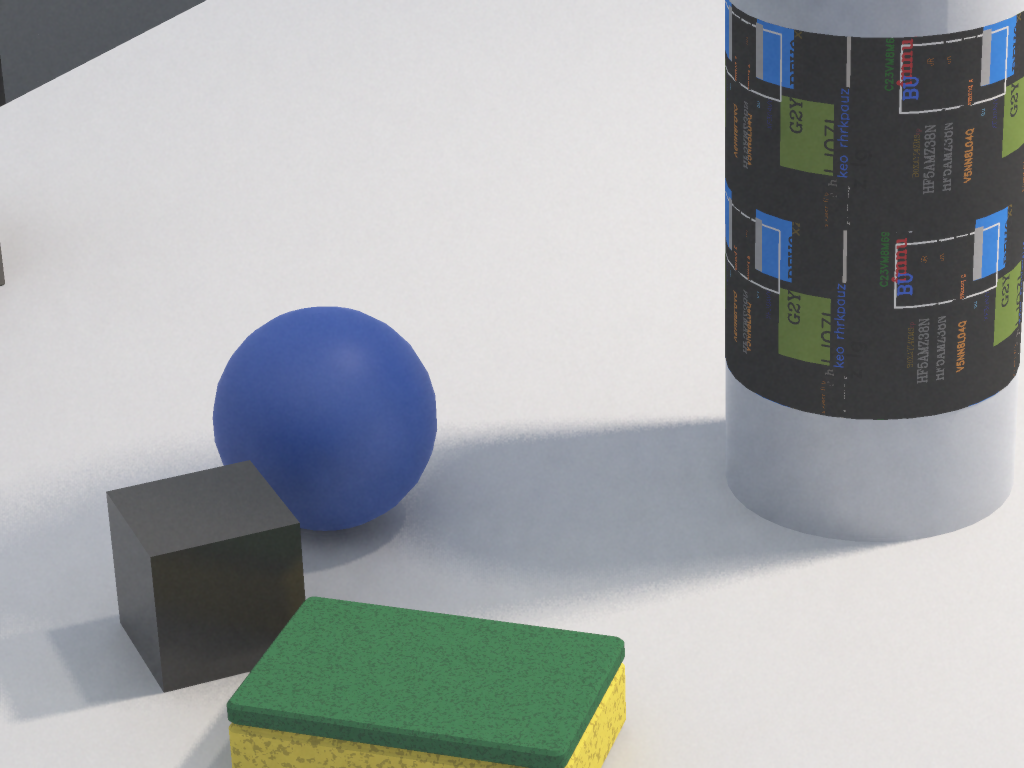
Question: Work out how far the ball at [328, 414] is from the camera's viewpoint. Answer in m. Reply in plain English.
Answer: 0.802 m from the camera.

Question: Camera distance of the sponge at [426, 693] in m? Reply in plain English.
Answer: Approximately 0.707 m.

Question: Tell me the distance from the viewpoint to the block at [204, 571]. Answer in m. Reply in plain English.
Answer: Roughly 0.751 m.

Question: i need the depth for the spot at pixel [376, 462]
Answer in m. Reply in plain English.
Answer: 0.809 m, roughly.

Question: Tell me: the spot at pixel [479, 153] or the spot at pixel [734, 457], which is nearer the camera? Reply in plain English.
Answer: The spot at pixel [734, 457] is closer to the camera.

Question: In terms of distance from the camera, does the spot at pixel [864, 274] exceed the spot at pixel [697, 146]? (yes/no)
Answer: no

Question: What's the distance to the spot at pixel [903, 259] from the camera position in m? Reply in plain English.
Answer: Looks like 0.785 m.

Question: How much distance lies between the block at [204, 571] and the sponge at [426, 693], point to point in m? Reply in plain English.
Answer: Close to 0.080 m.

